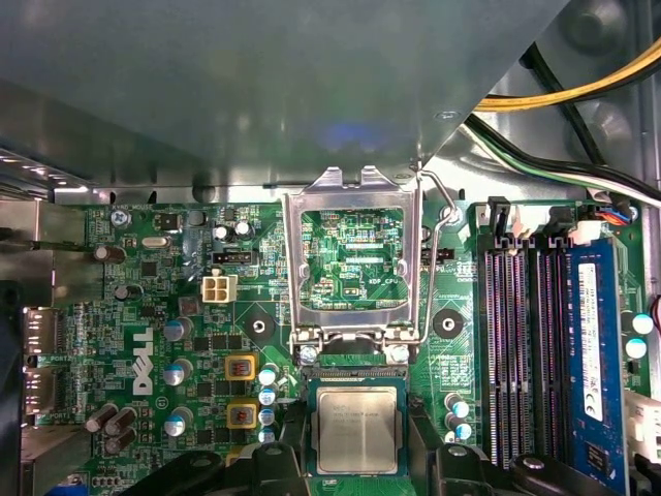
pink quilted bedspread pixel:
No pink quilted bedspread in this image
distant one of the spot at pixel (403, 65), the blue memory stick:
blue memory stick
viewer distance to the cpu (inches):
5.9
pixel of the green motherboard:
(156, 331)
